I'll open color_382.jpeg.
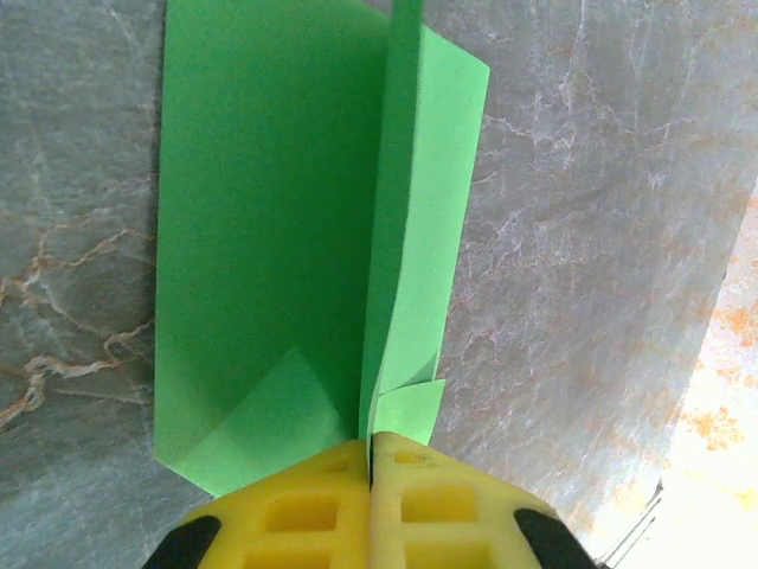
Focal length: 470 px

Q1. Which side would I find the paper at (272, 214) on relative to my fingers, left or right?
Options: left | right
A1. left

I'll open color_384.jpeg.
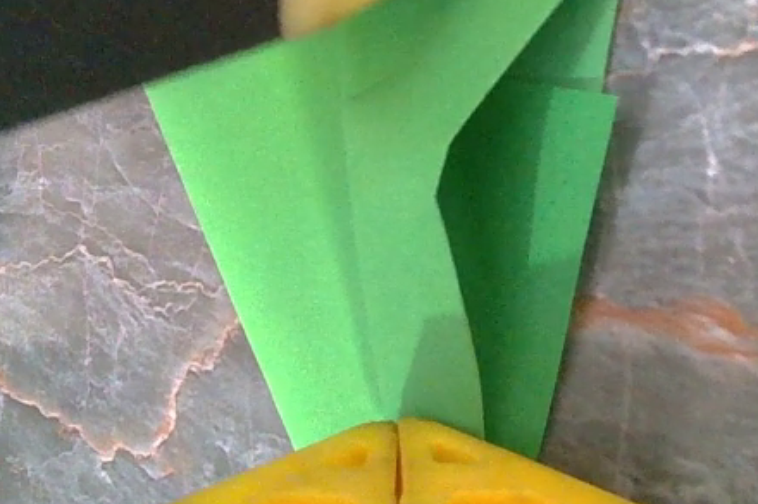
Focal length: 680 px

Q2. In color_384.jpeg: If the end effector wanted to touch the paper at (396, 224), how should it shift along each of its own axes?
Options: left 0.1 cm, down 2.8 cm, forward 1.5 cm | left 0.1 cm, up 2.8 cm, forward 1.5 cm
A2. left 0.1 cm, up 2.8 cm, forward 1.5 cm

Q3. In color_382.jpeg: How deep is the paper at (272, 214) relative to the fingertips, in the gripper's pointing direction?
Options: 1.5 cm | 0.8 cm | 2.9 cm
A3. 2.9 cm

